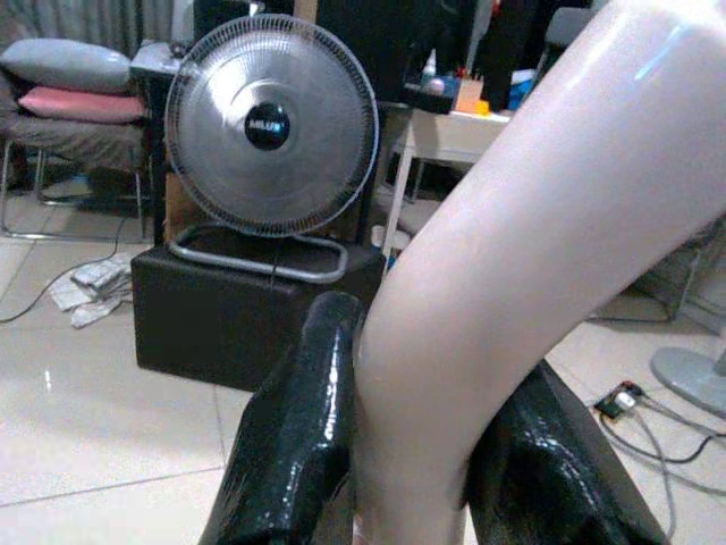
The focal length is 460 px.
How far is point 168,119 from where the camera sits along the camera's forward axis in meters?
0.929

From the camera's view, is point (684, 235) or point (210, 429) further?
point (210, 429)

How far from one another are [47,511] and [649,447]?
132.0 centimetres

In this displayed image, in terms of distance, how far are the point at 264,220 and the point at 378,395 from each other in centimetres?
93.6

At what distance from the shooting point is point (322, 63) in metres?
0.933

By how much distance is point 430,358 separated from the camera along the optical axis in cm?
6.0

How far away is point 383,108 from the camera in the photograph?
118.4 cm

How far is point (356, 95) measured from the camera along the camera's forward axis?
3.092 feet

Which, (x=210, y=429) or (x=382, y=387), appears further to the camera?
(x=210, y=429)

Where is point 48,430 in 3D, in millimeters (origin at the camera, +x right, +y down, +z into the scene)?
(-624, 325, 906)

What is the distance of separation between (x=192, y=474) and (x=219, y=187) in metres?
0.562

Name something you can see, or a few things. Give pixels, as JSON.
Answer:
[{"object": "dustpan handle", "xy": [533, 249]}]

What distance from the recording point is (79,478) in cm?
83.5

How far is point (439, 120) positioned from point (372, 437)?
1266 millimetres

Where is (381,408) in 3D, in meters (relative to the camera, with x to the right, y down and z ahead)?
(0.003, 0.020, 0.065)

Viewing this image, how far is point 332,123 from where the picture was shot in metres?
0.941

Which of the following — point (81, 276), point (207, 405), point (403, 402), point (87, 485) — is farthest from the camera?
point (81, 276)

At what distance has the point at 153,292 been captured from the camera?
99.8cm
